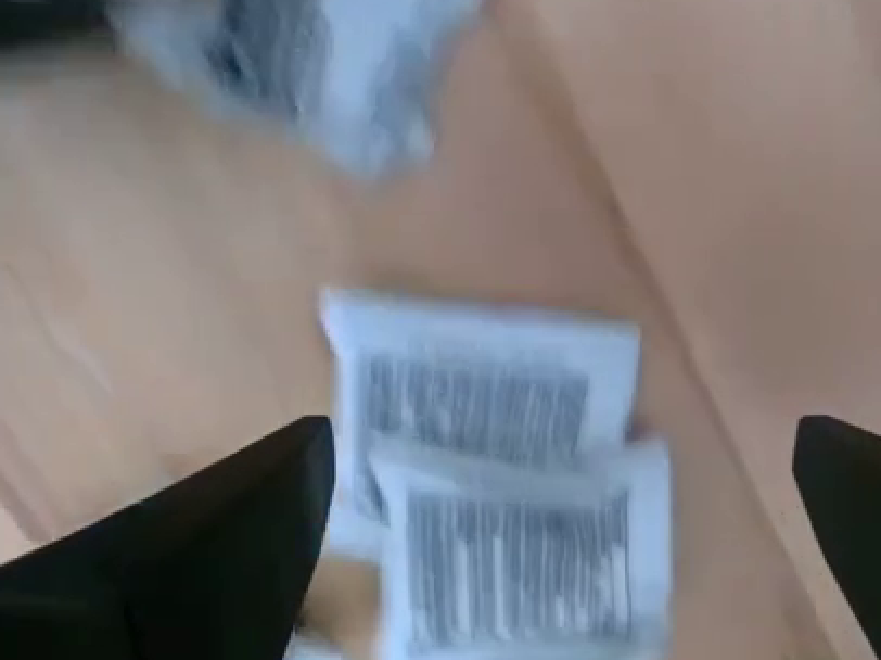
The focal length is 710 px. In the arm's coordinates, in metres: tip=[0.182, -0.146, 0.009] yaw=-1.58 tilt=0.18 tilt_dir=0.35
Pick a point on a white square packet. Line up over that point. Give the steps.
White square packet: at (526, 552)
Going straight down, the gripper lands at: (572, 415)
Offset right in the picture: about -0.009 m
Offset up in the picture: about -0.026 m
Picture right, in the arm's axes = (cos(yaw), sin(yaw)) = (cos(-1.58), sin(-1.58)) = (-0.009, -1.000)
Picture up, in the arm's axes = (-sin(yaw), cos(yaw)) = (1.000, -0.009)
Move = offset right * picture right + offset up * picture up = -0.009 * (-0.009, -1.000) + (-0.026) * (1.000, -0.009) = (-0.026, 0.009) m
New position = tip + move = (0.182, -0.146) + (-0.026, 0.009) = (0.156, -0.137) m
Length of the move = sqrt((-0.026)^2 + 0.009^2) = 0.028 m
Already lined up (within 0.02 m)? 0.028 >= 0.02, so no
